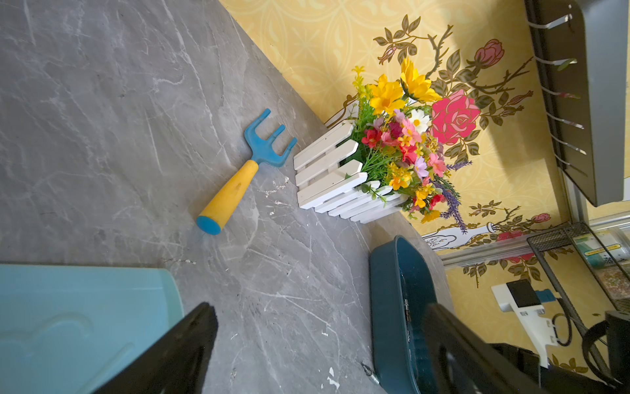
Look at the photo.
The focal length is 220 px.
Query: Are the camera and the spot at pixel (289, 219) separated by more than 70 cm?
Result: no
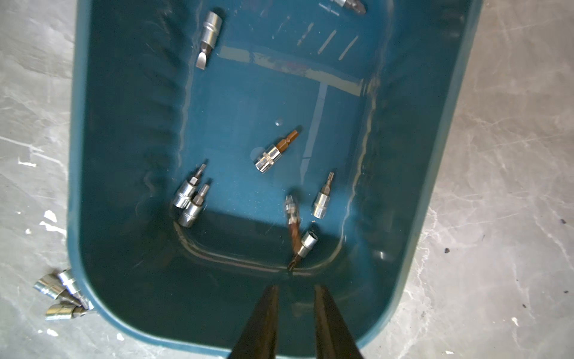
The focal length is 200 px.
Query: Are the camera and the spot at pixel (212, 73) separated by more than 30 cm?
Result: no
